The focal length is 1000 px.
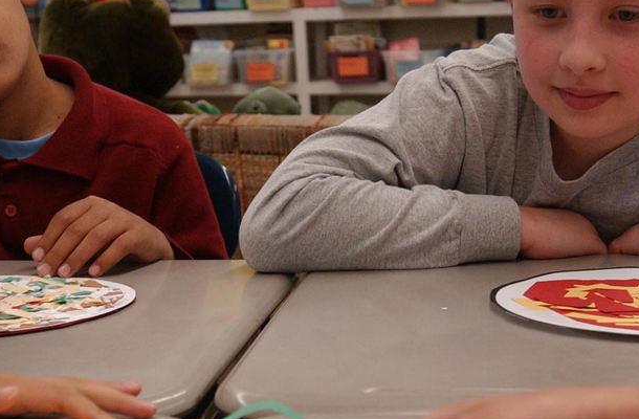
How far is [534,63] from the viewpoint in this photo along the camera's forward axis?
103 cm

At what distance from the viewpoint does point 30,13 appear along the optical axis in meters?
4.09

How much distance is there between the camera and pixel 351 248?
103 centimetres

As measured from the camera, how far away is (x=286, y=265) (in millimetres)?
1046

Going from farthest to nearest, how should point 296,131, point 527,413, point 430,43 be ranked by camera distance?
point 430,43 → point 296,131 → point 527,413

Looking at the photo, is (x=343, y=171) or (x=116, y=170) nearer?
(x=343, y=171)

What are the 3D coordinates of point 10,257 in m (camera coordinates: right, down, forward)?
(-0.42, 0.06, 1.34)

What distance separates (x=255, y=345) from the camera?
0.78 metres

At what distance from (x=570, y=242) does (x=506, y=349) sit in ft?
1.16

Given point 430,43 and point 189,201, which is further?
point 430,43

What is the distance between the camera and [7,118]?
4.53ft

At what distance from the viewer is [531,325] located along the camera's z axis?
2.65 feet

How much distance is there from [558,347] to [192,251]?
27.0 inches

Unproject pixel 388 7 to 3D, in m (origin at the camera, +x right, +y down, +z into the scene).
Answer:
(0.25, -0.73, 3.71)

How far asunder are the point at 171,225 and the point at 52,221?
0.29 m

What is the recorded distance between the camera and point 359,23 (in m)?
3.85

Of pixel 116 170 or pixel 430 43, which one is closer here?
pixel 116 170

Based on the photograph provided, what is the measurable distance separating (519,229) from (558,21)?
0.69 ft

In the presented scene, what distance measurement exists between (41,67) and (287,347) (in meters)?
0.81

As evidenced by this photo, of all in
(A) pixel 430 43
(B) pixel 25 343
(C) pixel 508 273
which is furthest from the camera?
(A) pixel 430 43

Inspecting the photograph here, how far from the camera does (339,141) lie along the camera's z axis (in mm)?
1132

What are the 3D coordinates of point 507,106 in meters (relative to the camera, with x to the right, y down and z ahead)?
(0.21, -0.12, 1.16)

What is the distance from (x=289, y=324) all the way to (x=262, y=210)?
0.24 m
